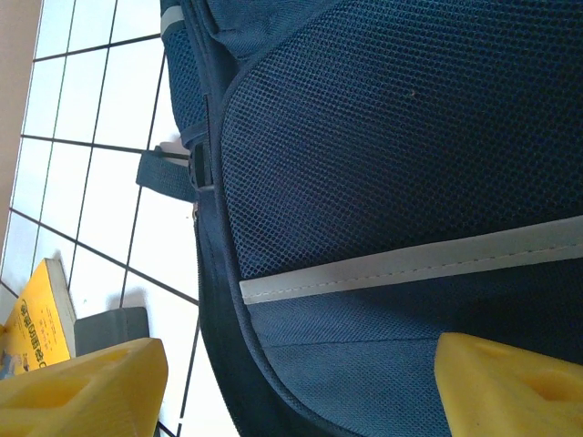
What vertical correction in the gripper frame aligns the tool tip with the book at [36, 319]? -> down 18.8 centimeters
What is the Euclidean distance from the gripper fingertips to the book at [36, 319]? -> 39.9 centimeters
